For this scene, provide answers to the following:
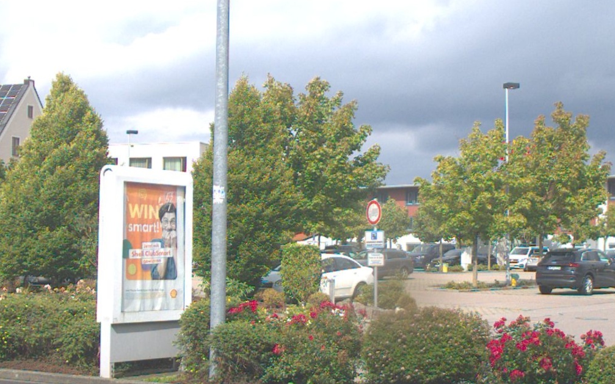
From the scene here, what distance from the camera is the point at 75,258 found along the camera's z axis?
32.0 metres

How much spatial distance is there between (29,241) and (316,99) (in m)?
10.5

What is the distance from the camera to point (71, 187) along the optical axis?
32.0 meters

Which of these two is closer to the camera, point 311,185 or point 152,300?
point 152,300

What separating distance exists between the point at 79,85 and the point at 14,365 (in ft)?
72.1

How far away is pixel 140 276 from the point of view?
518 inches

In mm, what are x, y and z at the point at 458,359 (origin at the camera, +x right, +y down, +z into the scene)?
(1566, 1650, 10170)

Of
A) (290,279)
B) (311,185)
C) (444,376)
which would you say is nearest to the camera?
(444,376)

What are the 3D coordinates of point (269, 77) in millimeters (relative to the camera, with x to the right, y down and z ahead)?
(-1253, -3529, 32251)

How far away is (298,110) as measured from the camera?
31.3 meters

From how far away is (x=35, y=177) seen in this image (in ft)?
108

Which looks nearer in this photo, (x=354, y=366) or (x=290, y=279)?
(x=354, y=366)

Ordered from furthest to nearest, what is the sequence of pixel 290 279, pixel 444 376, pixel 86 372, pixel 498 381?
1. pixel 290 279
2. pixel 86 372
3. pixel 444 376
4. pixel 498 381

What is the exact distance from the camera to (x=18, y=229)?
3242cm

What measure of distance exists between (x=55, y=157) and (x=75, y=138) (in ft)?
3.78

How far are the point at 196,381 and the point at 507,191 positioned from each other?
3186 centimetres

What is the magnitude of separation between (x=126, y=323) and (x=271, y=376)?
248 centimetres

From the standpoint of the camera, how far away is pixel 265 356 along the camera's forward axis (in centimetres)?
1153

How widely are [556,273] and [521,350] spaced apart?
26981 mm

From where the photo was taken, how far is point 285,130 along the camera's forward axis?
31.5 metres

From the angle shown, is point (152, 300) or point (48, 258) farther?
point (48, 258)

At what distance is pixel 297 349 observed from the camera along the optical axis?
38.2 ft

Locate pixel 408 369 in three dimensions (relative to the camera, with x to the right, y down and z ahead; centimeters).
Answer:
(105, 175, 1016)
